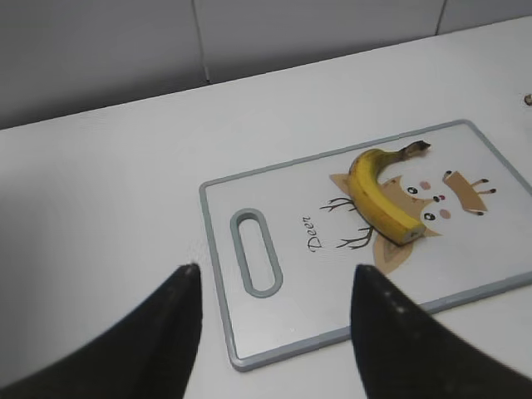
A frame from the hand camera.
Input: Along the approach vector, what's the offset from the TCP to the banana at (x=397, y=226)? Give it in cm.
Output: 27.6 cm
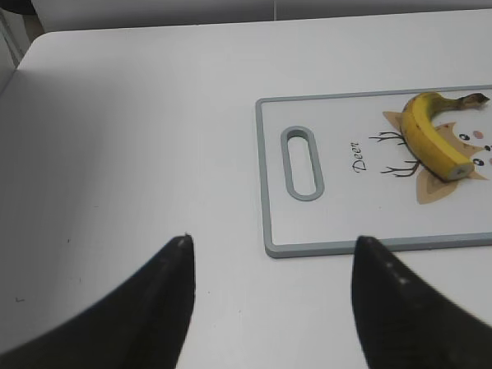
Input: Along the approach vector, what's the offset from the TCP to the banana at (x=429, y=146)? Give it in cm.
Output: 31.0 cm
